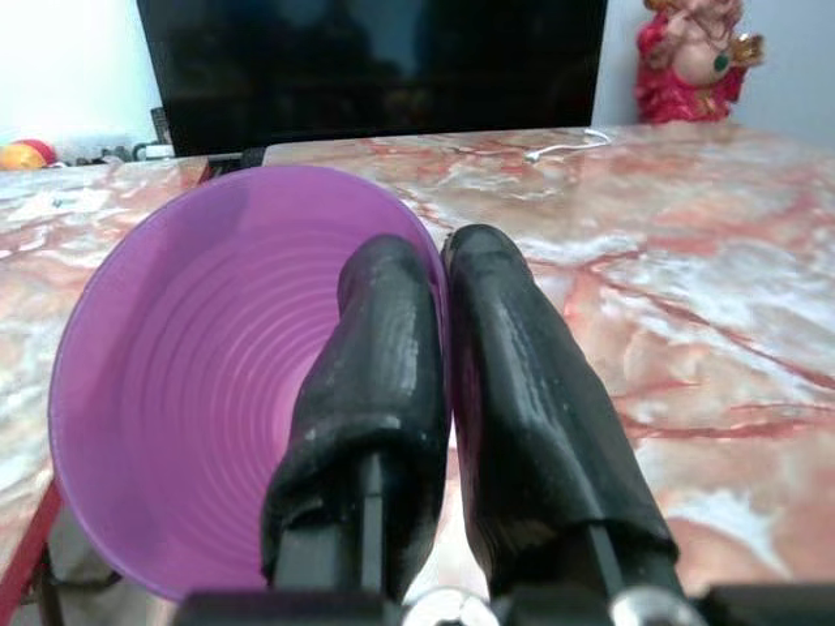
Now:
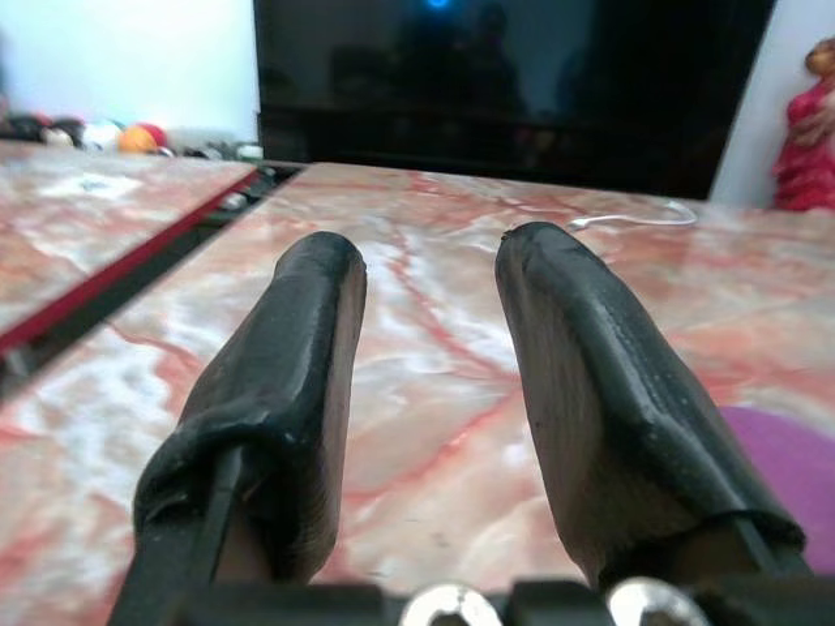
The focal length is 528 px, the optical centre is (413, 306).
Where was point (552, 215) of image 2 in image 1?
[506, 155]
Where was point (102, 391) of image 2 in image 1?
hidden
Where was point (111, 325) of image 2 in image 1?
hidden
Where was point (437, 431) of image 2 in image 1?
hidden
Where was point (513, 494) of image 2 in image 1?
[629, 328]
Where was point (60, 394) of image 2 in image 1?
hidden
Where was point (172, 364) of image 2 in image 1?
hidden
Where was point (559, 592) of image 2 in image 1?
on the gripper
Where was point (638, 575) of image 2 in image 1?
on the gripper
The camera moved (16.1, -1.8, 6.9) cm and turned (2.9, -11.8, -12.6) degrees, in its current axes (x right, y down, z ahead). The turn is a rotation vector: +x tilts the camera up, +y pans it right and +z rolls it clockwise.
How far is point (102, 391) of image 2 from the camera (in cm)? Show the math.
In image 1: hidden, so can't triangulate
Depth ~ 30.2 cm
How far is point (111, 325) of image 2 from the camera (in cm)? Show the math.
In image 1: hidden, so can't triangulate
Depth ~ 37.0 cm
